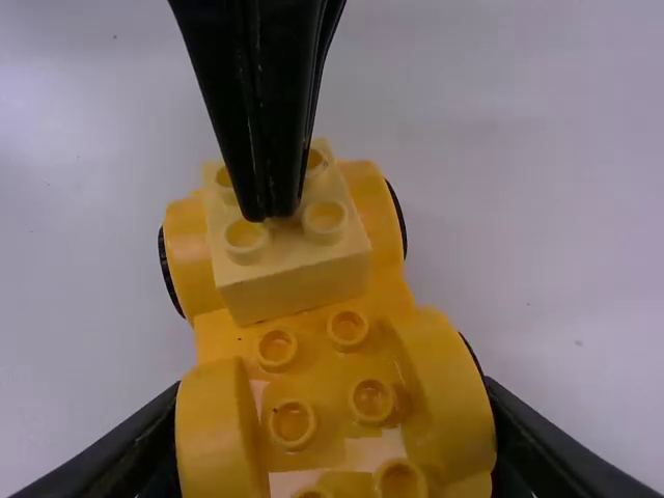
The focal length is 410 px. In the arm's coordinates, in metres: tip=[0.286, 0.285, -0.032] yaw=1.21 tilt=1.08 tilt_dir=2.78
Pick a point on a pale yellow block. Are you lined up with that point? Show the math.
Pale yellow block: at (295, 281)
Spot straight below the gripper: (336, 402)
Error right in the picture ~ -0.008 m
Error up in the picture ~ 0.019 m
Picture right, in the arm's axes = (cos(yaw), sin(yaw)) = (cos(1.21), sin(1.21)) = (0.353, 0.936)
Picture up, in the arm's axes = (-sin(yaw), cos(yaw)) = (-0.936, 0.353)
Move = error right * picture right + error up * picture up = -0.008 * (0.353, 0.936) + 0.019 * (-0.936, 0.353) = (-0.021, -0.001) m
New position = tip + move = (0.286, 0.285) + (-0.021, -0.001) = (0.265, 0.284) m
Distance to move = sqrt((-0.021)**2 + (-0.001)**2) = 0.021 m
Lined up (within 0.02 m)? 0.021 >= 0.02, so no
